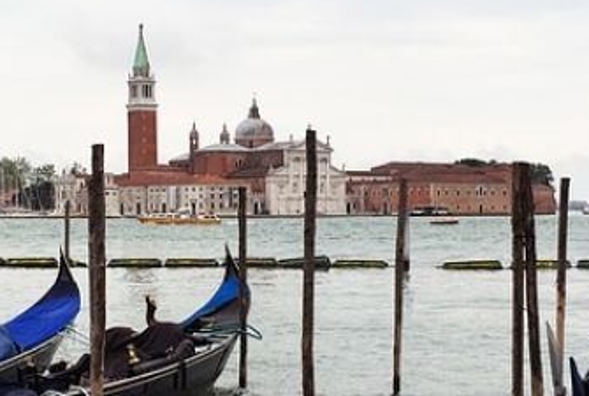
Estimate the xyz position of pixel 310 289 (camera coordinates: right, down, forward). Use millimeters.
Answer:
(97, 554, 6654)

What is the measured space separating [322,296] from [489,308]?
342cm

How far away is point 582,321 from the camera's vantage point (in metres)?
15.1

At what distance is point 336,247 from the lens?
1691 inches

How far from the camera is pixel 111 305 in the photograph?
18.3 meters

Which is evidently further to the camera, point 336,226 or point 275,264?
point 336,226

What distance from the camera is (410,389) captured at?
30.9ft

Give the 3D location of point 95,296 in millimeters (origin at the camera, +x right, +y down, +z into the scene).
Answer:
(-1162, 580, 6562)

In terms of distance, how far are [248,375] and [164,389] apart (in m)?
2.24

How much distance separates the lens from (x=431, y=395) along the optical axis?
30.0 ft

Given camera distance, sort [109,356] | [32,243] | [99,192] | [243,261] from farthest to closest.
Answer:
[32,243] > [243,261] > [109,356] > [99,192]

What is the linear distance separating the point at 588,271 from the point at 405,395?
16678mm

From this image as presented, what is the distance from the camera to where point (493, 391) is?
9.23 m

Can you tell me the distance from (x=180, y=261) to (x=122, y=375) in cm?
1990

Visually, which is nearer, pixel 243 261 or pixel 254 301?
pixel 243 261

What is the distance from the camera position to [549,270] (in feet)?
79.6

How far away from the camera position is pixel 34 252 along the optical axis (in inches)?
1588

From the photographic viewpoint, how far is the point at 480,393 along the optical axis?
361 inches

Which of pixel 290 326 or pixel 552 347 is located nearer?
pixel 552 347

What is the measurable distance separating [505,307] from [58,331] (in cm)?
934

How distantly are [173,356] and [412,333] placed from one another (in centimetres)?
585

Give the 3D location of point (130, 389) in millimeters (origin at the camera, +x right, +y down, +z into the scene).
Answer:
(-1121, 1322, 7659)

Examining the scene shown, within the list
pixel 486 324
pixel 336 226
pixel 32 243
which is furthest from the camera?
pixel 336 226
